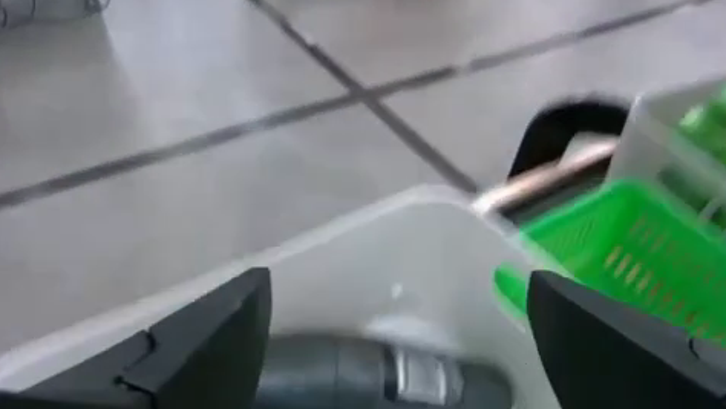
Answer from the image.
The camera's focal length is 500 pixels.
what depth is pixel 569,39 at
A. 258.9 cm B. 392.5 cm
A.
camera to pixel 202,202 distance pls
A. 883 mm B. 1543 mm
B.
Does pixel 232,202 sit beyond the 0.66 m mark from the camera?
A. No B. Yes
B.
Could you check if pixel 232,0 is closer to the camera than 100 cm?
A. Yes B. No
B.
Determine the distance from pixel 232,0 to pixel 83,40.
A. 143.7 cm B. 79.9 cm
B.
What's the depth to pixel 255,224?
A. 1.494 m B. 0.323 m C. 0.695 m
A.
